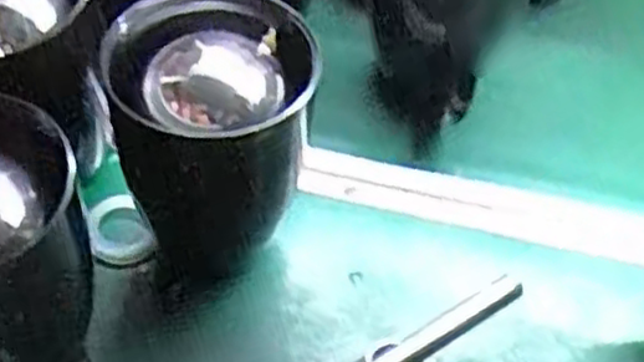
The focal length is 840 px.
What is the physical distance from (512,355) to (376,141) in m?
0.247

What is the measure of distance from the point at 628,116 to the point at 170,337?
0.754 m

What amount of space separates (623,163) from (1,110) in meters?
0.909

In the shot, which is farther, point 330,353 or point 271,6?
point 330,353

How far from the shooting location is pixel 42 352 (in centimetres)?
53.8

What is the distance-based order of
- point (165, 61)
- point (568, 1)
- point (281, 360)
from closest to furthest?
1. point (165, 61)
2. point (281, 360)
3. point (568, 1)

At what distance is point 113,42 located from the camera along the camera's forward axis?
507 mm

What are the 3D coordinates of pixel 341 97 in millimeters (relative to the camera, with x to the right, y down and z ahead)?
(16, -76, 786)

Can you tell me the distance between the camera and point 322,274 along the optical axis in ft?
2.046

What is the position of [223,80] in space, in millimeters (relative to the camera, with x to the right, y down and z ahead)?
(-61, -62, 518)

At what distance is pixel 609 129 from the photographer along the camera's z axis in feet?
3.724

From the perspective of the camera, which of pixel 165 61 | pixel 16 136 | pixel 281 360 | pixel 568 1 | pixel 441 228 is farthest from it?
pixel 568 1

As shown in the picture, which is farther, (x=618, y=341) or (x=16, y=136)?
(x=618, y=341)

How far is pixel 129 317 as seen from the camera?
23.85 inches

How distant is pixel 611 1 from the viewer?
104.0 cm

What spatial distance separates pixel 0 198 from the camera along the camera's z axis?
0.454 meters

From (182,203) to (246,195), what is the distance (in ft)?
0.146

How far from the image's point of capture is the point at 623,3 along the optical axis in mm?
1045

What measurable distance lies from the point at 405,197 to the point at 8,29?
32.7 centimetres

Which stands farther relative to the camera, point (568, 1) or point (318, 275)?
point (568, 1)

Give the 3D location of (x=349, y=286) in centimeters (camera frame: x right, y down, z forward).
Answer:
(2.0, 7.8, 62.4)

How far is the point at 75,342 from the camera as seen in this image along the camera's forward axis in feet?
1.764

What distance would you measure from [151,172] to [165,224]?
0.069 meters
